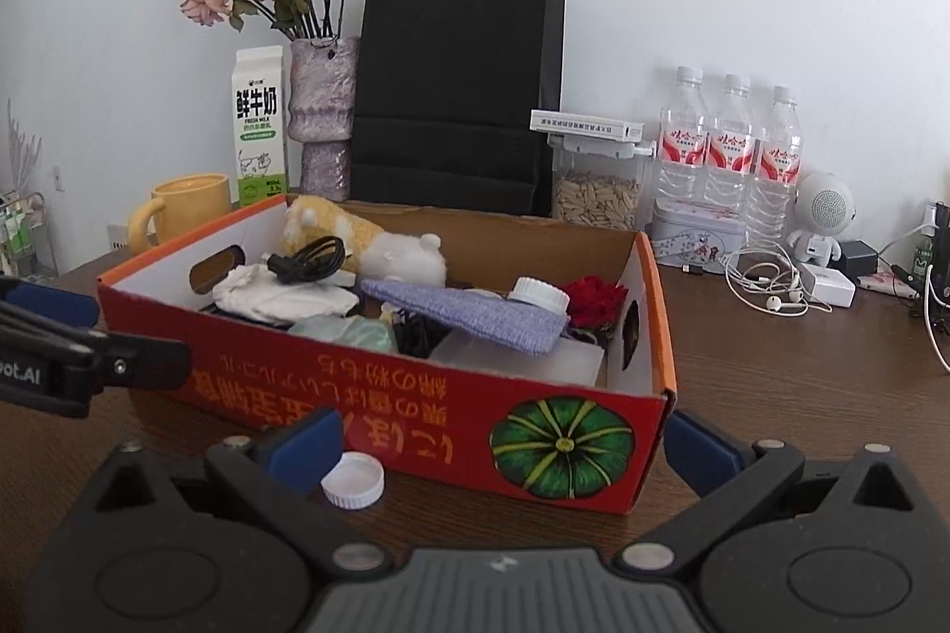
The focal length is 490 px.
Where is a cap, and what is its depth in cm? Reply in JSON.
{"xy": [532, 291], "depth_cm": 31.6}
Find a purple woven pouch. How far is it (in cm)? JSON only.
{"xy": [521, 327], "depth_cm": 24.2}
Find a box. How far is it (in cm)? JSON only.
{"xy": [259, 66], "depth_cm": 55.9}
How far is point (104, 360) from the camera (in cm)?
11.8
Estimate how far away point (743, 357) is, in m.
0.35
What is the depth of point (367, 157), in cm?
61.3
